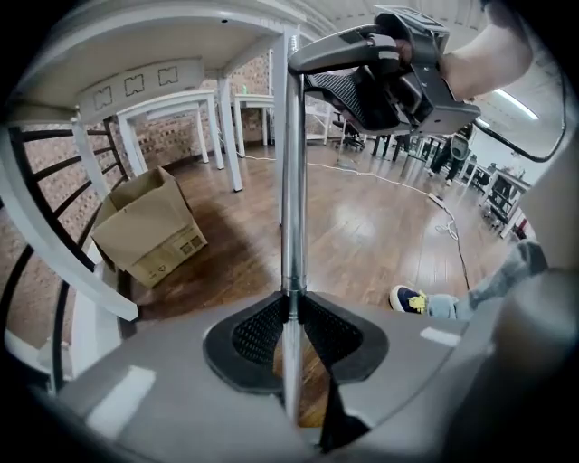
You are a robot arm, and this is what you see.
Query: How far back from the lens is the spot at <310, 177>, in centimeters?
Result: 105.0 cm
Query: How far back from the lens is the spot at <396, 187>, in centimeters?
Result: 102.9 cm
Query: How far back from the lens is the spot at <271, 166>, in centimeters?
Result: 123.5 cm
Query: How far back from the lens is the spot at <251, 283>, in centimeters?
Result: 41.9 cm
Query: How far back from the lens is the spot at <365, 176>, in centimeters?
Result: 114.9 cm
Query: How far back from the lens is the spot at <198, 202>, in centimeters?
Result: 77.1 cm
